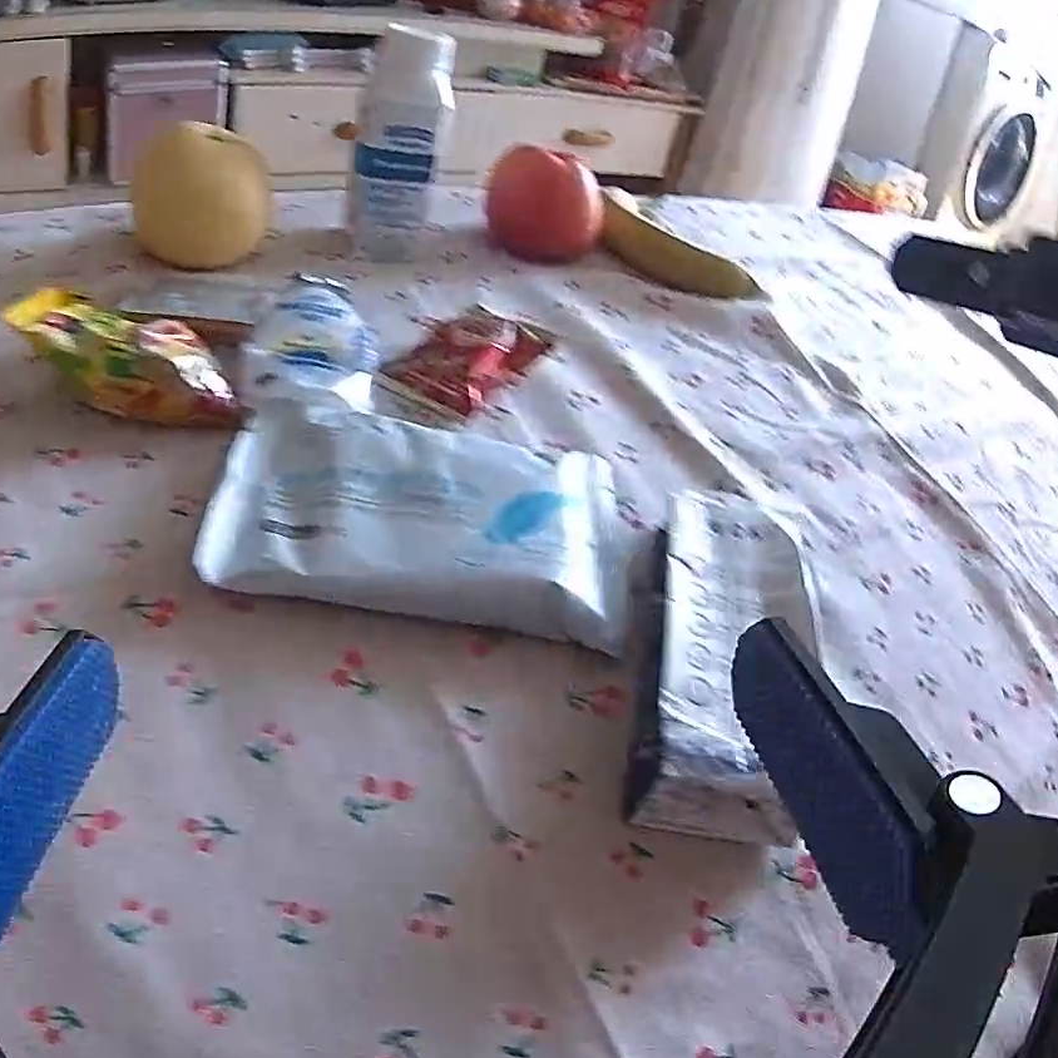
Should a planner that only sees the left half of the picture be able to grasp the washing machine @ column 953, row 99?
No.
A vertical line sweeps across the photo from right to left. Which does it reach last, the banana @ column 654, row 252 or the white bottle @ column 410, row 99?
The white bottle.
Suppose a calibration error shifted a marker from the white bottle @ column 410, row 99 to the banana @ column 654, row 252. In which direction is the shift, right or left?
Right.
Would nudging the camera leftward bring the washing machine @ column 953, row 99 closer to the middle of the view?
No.
